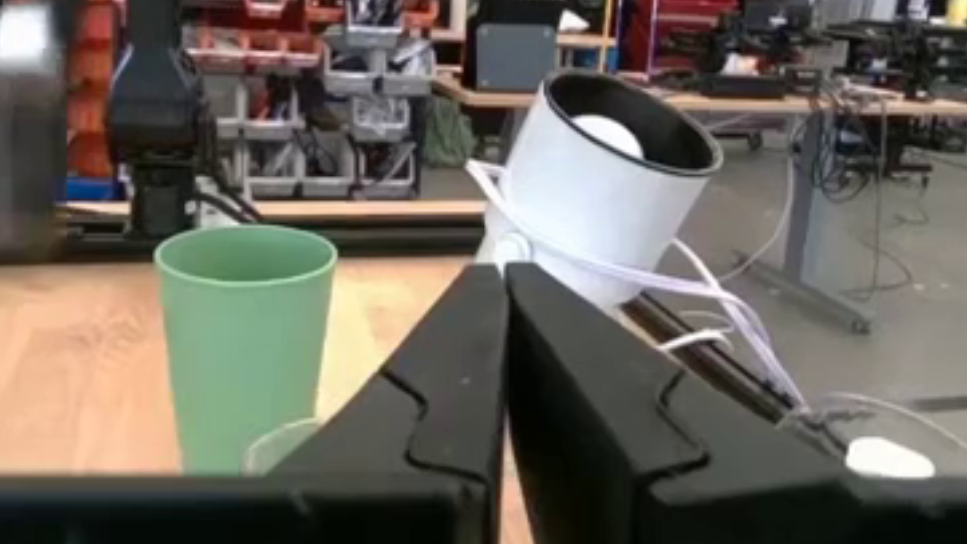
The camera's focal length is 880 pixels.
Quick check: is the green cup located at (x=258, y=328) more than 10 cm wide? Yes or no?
no
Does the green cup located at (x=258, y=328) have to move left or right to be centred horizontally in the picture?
right
